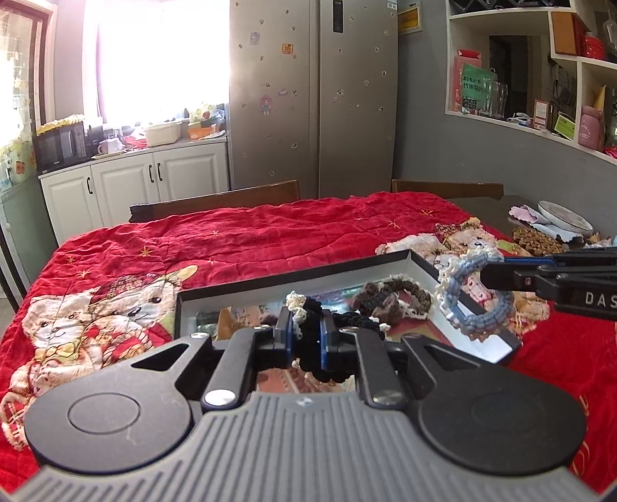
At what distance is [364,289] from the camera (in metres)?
0.320

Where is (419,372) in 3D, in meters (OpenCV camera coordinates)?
(0.033, 0.037, 0.074)

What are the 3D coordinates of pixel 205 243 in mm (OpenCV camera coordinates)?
(-173, -4, 477)

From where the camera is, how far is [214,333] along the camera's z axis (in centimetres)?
29.1

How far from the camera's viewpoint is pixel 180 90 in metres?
1.735

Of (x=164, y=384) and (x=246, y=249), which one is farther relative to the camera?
(x=246, y=249)

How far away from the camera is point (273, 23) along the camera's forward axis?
1057 millimetres

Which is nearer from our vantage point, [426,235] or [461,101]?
[426,235]

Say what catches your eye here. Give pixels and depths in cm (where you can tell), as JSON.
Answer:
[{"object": "light blue hair tie", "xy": [469, 297]}, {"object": "black hair tie", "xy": [308, 347]}, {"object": "box", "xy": [421, 267], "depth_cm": 37.6}, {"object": "red quilt", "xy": [270, 239], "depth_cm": 49.3}]

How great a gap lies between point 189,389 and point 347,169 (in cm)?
153.5

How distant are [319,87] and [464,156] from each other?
2.551 feet

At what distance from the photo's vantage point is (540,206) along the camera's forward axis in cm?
64.6

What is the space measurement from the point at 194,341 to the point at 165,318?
268mm

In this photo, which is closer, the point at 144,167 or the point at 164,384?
the point at 164,384

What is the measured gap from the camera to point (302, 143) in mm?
1384

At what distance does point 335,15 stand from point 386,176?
96.0cm

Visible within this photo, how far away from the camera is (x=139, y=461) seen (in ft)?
0.118

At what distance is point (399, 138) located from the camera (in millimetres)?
1559
